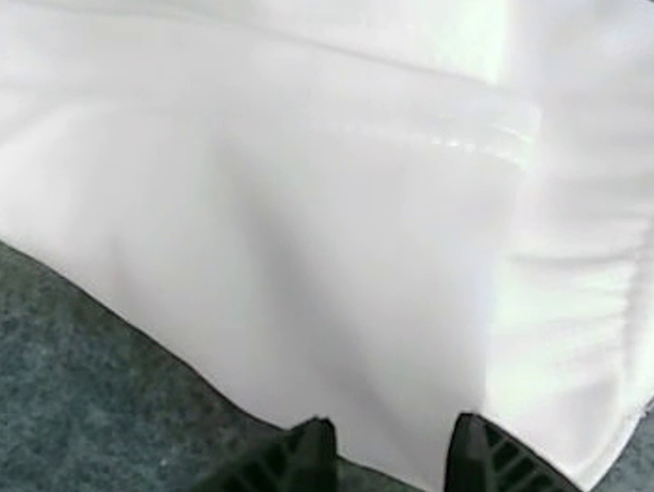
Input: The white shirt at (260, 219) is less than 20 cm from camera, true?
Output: Yep.
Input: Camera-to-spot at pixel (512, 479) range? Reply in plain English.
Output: Roughly 10.9 cm.
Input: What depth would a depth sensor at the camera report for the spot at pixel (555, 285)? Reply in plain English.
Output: I'd estimate 14.3 cm.
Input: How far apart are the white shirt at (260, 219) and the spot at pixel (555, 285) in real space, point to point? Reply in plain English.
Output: 5.2 cm or so.
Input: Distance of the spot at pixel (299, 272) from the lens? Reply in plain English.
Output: It's 14.6 cm away.
